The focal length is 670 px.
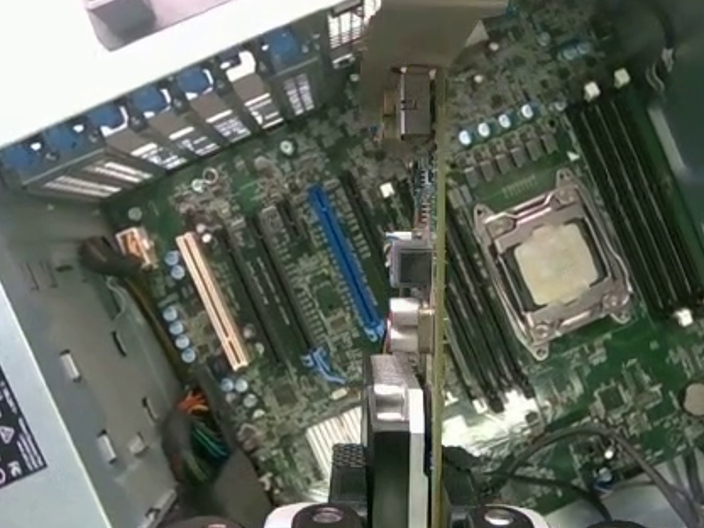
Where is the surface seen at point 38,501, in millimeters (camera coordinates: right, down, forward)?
(-123, 93, 263)

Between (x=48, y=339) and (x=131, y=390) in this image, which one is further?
(x=131, y=390)

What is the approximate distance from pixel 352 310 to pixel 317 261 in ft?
0.121

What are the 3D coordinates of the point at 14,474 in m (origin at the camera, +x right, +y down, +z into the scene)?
(-0.132, 0.082, 0.263)

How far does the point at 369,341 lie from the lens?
15.98 inches

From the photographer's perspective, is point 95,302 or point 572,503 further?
point 572,503

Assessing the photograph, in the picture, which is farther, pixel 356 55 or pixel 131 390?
pixel 356 55

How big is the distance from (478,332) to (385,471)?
0.285 meters

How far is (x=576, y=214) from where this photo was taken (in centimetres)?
40.1

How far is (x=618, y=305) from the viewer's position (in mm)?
403

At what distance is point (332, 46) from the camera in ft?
1.169

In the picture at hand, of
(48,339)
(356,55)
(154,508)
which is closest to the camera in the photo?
(48,339)

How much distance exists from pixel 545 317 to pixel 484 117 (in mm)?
127

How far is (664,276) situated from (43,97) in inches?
13.82

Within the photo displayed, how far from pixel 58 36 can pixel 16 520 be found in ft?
0.968

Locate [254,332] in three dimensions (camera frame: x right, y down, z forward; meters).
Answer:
(-0.058, 0.041, 0.401)

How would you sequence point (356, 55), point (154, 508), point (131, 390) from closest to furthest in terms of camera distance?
point (154, 508)
point (131, 390)
point (356, 55)

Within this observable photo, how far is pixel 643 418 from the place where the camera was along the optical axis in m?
0.410

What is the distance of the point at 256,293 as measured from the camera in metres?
0.405

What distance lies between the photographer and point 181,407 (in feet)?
1.189

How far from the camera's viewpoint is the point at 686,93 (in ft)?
1.187

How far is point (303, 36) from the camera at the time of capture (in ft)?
0.955

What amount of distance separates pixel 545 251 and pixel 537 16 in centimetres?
14.4
